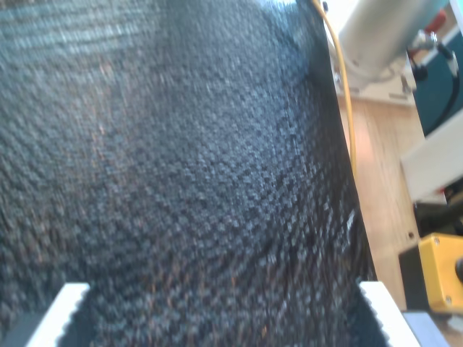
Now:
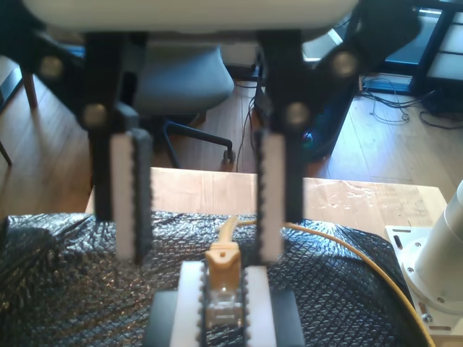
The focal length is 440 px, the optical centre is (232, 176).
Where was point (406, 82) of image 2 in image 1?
out of view
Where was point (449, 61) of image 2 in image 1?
out of view
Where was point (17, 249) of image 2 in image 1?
out of view
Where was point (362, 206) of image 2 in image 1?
out of view
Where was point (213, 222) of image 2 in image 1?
out of view
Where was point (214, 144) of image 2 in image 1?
out of view
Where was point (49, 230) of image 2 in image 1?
out of view
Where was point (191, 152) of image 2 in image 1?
out of view
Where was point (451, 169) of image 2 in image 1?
out of view
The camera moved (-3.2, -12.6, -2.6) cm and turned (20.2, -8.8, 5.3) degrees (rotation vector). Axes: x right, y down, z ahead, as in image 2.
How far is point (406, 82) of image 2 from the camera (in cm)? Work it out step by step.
In image 1: out of view, so can't triangulate
Estimated depth ~ 259.6 cm
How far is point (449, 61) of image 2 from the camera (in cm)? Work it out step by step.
In image 1: out of view, so can't triangulate
Estimated depth ~ 236.8 cm
